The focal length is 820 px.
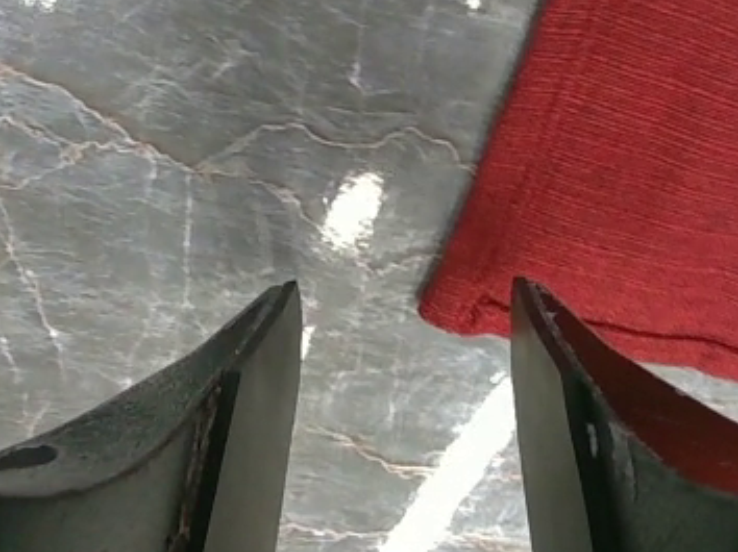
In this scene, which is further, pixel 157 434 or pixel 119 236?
pixel 119 236

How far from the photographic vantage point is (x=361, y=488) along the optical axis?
0.199 meters

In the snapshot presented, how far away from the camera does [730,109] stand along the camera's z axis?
0.472ft

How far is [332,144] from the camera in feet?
0.467

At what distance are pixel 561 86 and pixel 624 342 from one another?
2.53 inches

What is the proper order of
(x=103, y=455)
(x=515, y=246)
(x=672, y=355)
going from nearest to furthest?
(x=103, y=455), (x=515, y=246), (x=672, y=355)

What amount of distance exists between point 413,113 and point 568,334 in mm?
47

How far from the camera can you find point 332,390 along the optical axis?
0.585 ft

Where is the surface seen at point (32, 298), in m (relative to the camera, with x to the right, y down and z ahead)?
(-0.063, 0.004, 0.157)

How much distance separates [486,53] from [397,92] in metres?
0.017

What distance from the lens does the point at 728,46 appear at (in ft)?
0.447

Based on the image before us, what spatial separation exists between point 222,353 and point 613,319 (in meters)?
0.093

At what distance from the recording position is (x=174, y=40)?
129mm

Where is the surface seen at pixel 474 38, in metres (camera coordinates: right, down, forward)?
(0.017, -0.039, 0.132)

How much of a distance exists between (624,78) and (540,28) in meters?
0.018

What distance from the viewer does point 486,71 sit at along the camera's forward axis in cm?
13.6

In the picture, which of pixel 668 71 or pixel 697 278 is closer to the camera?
pixel 668 71

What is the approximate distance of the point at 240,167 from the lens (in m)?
0.144

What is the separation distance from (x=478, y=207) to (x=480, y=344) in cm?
3.5

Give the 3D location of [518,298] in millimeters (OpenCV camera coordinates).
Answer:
(27, 4, 147)

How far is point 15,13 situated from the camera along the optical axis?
0.406ft

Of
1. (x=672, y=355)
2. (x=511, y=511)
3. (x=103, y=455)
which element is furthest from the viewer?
(x=511, y=511)

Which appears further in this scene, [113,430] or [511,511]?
[511,511]
